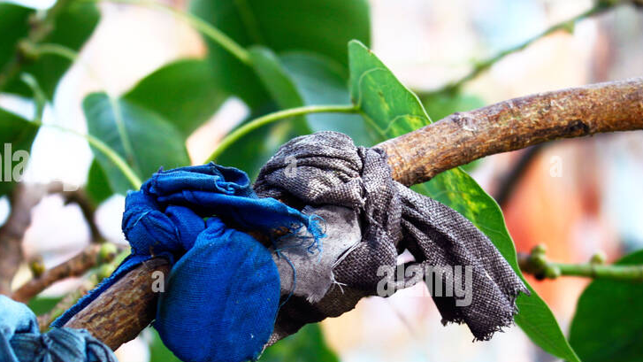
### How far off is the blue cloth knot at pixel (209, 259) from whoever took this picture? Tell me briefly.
Close to 34.3 cm.

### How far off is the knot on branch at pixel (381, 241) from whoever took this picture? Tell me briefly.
Close to 36.4 cm.

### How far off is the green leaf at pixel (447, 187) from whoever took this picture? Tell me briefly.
Close to 42.1 cm.

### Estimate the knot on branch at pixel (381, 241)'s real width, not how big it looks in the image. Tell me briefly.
About 5.8 cm.

